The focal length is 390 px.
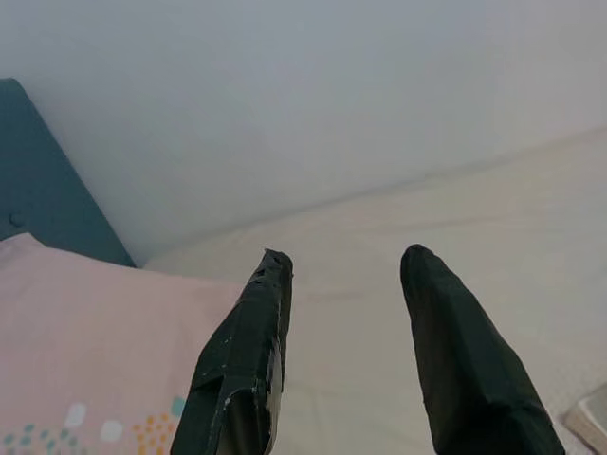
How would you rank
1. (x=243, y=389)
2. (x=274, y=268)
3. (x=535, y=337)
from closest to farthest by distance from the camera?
(x=243, y=389) < (x=274, y=268) < (x=535, y=337)

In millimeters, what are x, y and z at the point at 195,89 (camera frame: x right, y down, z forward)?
(-231, -284, 799)

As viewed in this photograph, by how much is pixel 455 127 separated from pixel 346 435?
26.86 inches

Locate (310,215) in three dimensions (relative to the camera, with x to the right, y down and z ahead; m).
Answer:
(0.008, -0.025, 0.889)

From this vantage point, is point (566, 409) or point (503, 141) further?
point (503, 141)

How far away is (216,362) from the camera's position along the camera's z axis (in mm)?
66

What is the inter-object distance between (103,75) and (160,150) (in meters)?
0.18

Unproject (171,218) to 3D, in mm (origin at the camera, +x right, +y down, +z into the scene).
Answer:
(-314, -19, 893)

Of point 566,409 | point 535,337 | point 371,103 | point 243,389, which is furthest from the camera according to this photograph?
point 371,103

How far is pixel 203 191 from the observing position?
34.38 inches

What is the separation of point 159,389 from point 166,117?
0.58 metres

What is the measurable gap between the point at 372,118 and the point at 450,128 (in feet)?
0.59

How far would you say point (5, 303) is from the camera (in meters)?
0.43

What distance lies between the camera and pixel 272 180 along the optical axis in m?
0.88

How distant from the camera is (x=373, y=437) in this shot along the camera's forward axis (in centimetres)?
44.0

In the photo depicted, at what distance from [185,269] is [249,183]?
23.6 centimetres

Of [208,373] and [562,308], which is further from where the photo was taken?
[562,308]

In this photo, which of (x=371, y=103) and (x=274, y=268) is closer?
(x=274, y=268)

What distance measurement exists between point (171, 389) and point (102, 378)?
0.238 feet

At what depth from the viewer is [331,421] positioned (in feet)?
1.54

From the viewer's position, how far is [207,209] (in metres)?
0.89

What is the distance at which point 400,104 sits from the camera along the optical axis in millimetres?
831

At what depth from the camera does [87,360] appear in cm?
40.8
